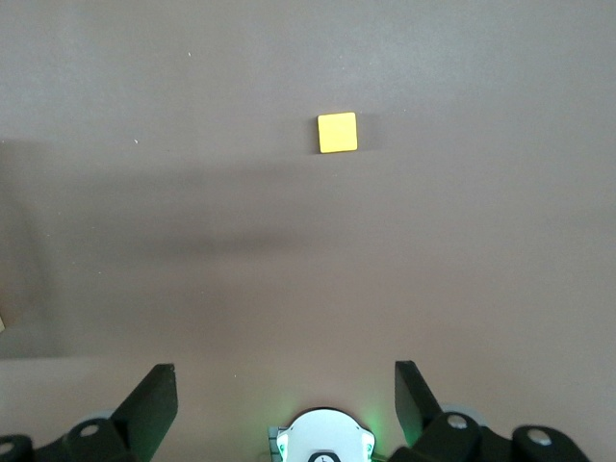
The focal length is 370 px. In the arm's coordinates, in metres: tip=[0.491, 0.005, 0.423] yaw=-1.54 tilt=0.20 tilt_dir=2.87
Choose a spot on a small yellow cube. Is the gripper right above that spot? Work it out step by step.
Small yellow cube: pixel (337, 127)
Going straight down, the gripper lands at: (316, 186)
Gap right in the picture ≈ 0.030 m
Gap up in the picture ≈ 0.088 m
Picture right, in the arm's axes = (cos(yaw), sin(yaw)) = (cos(-1.54), sin(-1.54)) = (0.031, -1.000)
Picture up, in the arm's axes = (-sin(yaw), cos(yaw)) = (1.000, 0.031)
Move = gap right × picture right + gap up × picture up = 0.030 × (0.031, -1.000) + 0.088 × (1.000, 0.031) = (0.089, -0.027) m
New position = tip + move = (0.491, 0.005) + (0.089, -0.027) = (0.580, -0.022) m
Distance to move = √(0.089² + (-0.027)²) = 0.093 m
Lined up (within 0.02 m)? 0.093 ≥ 0.02, so no
